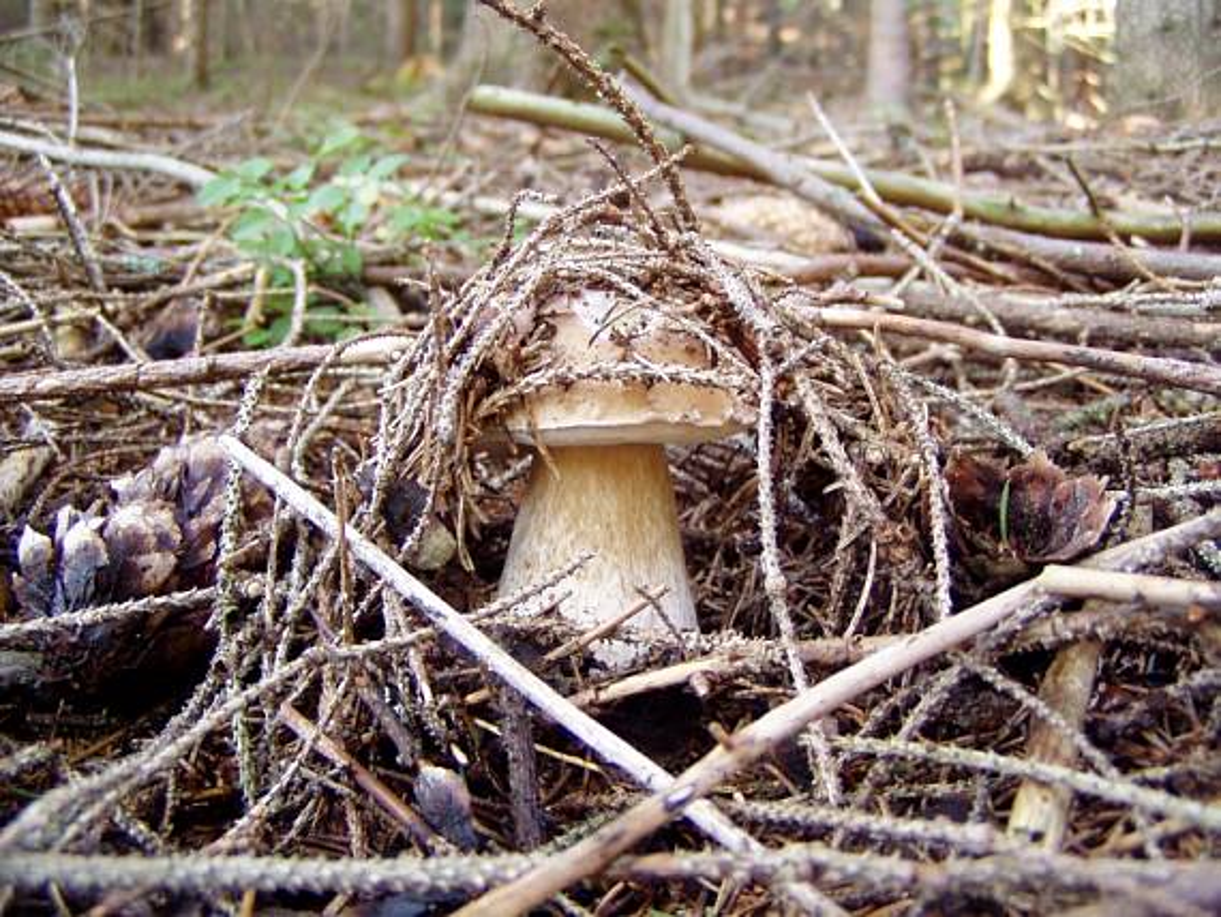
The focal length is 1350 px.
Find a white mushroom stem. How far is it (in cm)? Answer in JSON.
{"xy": [615, 540], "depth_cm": 35.9}
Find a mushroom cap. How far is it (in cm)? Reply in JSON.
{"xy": [622, 397], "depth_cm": 31.8}
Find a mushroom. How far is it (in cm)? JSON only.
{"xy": [611, 470], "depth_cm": 35.9}
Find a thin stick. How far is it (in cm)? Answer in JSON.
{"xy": [483, 645], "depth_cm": 28.7}
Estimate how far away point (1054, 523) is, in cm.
30.2
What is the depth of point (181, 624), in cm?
32.9
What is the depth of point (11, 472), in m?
0.380
